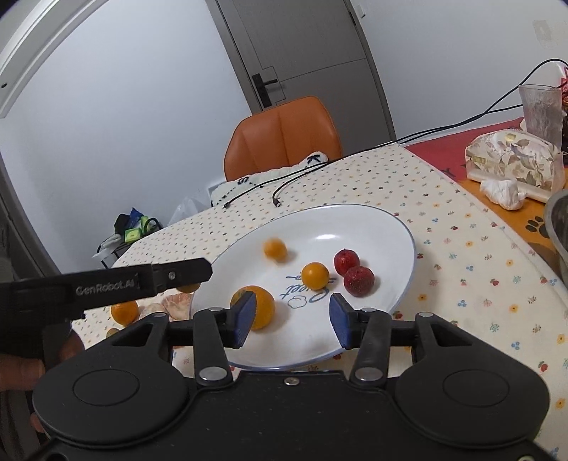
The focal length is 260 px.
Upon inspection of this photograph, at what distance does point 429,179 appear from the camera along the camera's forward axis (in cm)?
34.5

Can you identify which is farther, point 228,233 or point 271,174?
point 271,174

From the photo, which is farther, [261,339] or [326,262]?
[326,262]

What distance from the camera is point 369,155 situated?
0.52m

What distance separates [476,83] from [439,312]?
0.94 m

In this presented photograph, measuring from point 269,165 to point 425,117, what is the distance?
0.87 metres

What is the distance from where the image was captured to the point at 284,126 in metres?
0.94

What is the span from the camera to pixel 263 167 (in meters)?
1.00

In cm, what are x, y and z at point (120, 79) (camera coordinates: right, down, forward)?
(-125.7, -113.8, 138.8)

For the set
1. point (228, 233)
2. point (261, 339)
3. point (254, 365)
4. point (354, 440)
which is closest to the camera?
point (354, 440)

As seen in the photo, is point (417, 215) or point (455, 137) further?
point (455, 137)

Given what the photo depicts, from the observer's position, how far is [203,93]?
4.999 ft

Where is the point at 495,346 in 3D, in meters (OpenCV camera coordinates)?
(0.137, 0.076, 0.128)

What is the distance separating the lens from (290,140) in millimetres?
942

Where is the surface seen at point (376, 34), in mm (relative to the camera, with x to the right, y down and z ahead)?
(504, -1197, 1189)

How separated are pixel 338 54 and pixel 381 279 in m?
1.73

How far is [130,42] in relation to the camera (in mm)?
1259

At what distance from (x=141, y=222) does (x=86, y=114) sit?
1.05 metres

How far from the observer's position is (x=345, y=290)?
215mm

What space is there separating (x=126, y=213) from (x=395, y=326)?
2.29m

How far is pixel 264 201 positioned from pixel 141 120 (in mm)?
1657

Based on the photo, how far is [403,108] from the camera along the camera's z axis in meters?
1.36

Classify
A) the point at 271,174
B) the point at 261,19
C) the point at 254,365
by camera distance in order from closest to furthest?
the point at 254,365 < the point at 271,174 < the point at 261,19
